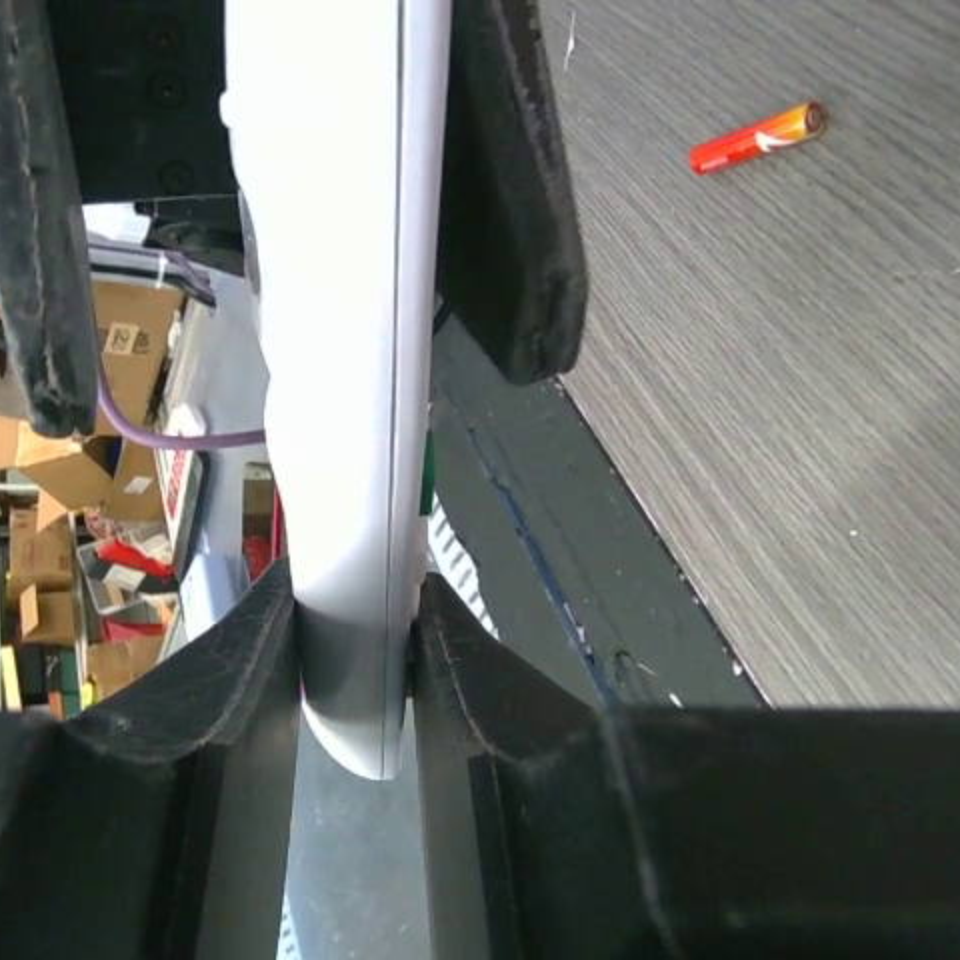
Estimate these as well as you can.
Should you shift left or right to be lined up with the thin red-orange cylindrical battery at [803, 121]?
For the thin red-orange cylindrical battery at [803, 121], it's right.
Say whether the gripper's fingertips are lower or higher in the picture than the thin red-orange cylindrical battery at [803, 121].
The gripper's fingertips are lower in the picture.
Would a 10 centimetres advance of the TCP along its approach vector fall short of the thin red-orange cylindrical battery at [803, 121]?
Yes
